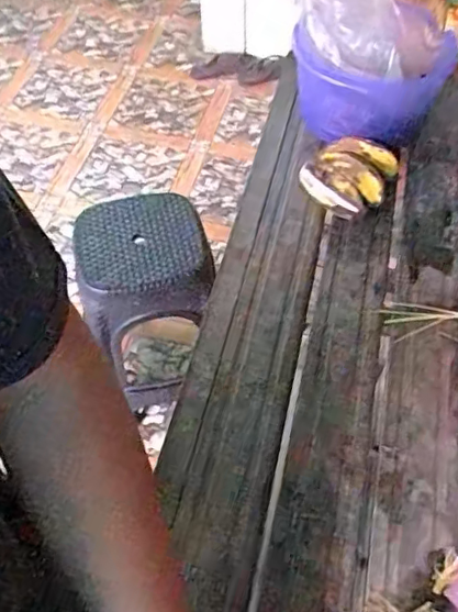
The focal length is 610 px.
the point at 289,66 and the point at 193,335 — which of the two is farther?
the point at 289,66

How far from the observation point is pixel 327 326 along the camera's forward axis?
0.603 m

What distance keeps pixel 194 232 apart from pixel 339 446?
846 mm

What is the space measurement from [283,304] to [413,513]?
236 mm

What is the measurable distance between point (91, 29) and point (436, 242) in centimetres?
43.7

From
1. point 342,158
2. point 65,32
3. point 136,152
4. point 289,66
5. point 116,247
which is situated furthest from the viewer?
point 289,66

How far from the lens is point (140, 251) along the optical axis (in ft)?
4.290

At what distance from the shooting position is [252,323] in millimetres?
611

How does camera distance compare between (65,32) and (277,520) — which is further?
(277,520)

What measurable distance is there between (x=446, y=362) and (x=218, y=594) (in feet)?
0.962

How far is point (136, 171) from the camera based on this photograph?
2.066 meters

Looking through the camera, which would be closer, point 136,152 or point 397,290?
point 397,290

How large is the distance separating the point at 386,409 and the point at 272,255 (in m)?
0.213

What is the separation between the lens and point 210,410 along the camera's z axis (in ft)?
1.826

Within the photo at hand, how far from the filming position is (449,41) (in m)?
0.704

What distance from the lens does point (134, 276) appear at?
129.7 centimetres

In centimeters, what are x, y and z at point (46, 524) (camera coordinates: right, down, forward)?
(-10.1, 12.2, 34.8)

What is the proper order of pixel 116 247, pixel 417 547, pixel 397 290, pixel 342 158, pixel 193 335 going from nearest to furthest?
1. pixel 417 547
2. pixel 397 290
3. pixel 342 158
4. pixel 116 247
5. pixel 193 335

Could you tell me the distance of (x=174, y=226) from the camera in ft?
4.303

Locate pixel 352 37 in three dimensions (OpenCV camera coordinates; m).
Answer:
(0.133, -0.289, 0.656)

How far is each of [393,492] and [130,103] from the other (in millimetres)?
2061

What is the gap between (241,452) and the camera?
53.4 centimetres

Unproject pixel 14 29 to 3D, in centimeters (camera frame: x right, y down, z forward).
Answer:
(-12.5, -16.3, 37.1)
